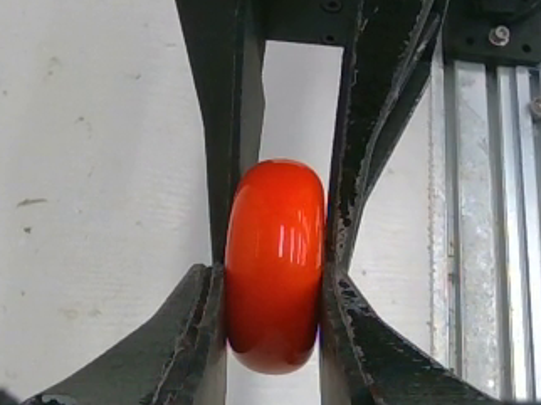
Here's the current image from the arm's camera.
<question>Estimate how far the surface at (x=76, y=278) lies from the surface at (x=256, y=383) in the physical scene.</question>
<answer>4 inches</answer>
<question>Need depth of the surface at (x=493, y=345) from the camera.</question>
<answer>15 inches</answer>
<question>How far back from the lens is the surface at (x=0, y=192)?</question>
<answer>15 inches</answer>
<question>Distance of the surface at (x=493, y=375) from camera < 20 inches?</question>
<answer>yes</answer>
<question>distance from the surface at (x=138, y=83) to the surface at (x=493, y=375)?</question>
<answer>11 inches</answer>
<question>Guess how far the surface at (x=57, y=157) is from the lens.</question>
<answer>15 inches</answer>
<question>depth of the surface at (x=138, y=83)</question>
<answer>16 inches</answer>
